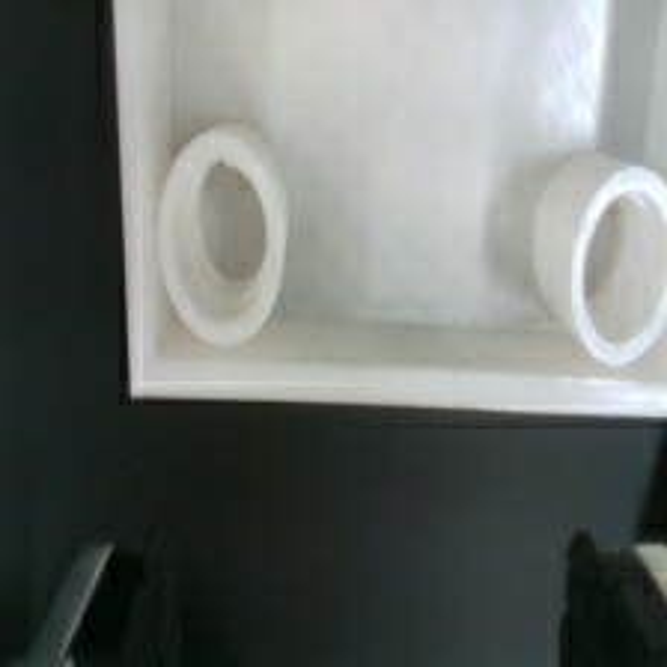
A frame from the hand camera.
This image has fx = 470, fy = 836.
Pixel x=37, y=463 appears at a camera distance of 6.4 inches.
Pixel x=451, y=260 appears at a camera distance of 6.3 inches.
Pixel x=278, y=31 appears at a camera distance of 5.7 inches.
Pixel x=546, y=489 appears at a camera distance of 7.1 inches.
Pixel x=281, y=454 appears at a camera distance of 6.7 inches.
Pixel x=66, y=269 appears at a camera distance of 6.1 inches.
